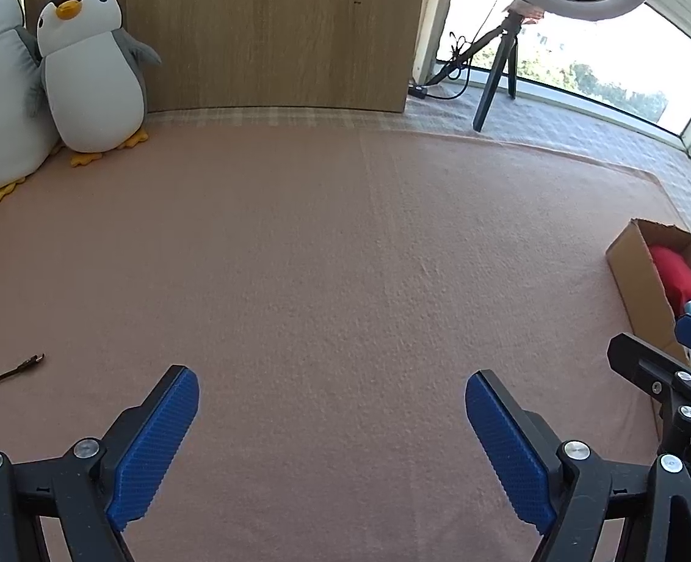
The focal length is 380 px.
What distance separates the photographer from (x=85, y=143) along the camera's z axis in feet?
1.133

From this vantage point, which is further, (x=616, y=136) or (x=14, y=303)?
(x=616, y=136)

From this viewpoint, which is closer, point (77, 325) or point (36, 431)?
point (36, 431)

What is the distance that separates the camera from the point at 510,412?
0.282 ft

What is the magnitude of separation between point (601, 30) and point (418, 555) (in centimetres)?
116.6

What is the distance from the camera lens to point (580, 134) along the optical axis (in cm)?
57.7

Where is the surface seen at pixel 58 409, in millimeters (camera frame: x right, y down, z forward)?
(-238, 113, 233)

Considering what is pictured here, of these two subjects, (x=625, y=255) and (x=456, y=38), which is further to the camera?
(x=456, y=38)

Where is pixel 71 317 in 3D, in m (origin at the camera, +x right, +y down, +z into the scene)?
(-0.251, 0.038, 0.277)

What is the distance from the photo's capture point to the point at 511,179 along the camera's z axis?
0.451m

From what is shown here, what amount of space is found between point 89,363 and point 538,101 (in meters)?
0.834

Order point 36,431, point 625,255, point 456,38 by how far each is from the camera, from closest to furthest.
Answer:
point 36,431, point 625,255, point 456,38

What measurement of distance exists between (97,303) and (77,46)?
0.277m

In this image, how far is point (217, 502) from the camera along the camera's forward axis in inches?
8.80

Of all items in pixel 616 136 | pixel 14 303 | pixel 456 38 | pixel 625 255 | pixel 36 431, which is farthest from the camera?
pixel 616 136

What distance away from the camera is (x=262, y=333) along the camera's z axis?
0.299 m

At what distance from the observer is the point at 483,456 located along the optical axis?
0.264 m

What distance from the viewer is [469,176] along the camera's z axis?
0.439 meters

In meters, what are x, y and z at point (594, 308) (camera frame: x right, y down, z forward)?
(0.281, 0.035, 0.356)

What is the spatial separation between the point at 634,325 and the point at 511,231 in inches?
7.73

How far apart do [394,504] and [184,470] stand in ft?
0.505

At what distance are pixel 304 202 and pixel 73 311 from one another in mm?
257

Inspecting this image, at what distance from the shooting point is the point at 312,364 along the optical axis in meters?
0.292
